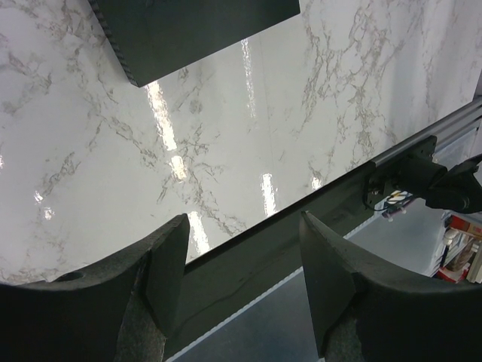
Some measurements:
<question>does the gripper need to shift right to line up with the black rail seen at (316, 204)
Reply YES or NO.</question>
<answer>YES.</answer>
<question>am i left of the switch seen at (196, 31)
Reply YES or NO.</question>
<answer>NO.</answer>
